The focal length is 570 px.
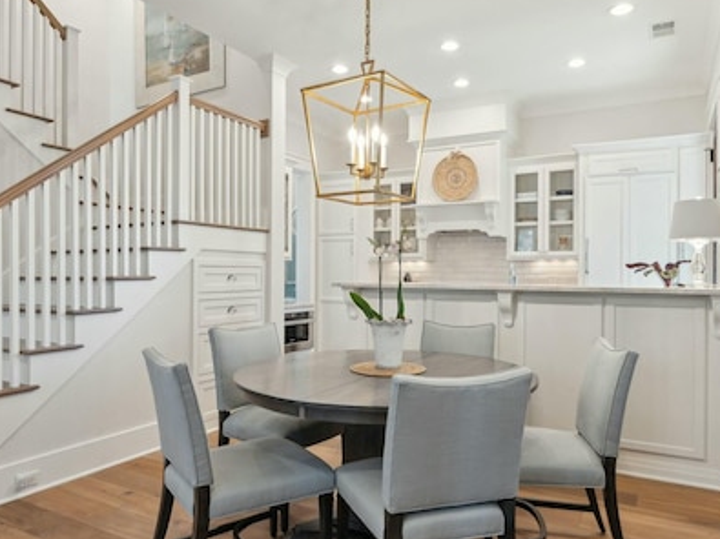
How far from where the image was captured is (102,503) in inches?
112

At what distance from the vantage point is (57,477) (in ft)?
10.1

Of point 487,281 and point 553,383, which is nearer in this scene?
point 553,383

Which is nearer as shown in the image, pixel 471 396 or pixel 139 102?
pixel 471 396

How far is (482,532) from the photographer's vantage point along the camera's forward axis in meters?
1.67

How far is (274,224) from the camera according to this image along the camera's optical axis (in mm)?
4596

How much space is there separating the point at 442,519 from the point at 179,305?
8.92 feet

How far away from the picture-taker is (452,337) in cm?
316

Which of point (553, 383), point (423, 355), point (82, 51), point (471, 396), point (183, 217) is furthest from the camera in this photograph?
point (82, 51)

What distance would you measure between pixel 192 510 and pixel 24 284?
2.90 m

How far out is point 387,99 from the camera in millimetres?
5804

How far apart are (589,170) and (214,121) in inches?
132

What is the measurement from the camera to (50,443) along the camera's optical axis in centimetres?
309

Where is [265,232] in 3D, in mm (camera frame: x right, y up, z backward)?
(-755, 298, -4565)

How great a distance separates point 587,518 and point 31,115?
452 centimetres

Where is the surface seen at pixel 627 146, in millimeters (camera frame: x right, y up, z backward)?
(2392, 1096, -5048)

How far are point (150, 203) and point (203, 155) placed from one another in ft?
1.76

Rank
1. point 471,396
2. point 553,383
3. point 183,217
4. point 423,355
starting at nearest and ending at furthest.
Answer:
point 471,396 < point 423,355 < point 553,383 < point 183,217

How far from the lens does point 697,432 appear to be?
116 inches

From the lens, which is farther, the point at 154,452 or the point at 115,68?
the point at 115,68

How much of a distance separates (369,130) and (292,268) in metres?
4.04

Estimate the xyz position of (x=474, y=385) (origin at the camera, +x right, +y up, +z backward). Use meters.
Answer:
(0.32, -0.32, -1.55)

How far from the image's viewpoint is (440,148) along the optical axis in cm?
589
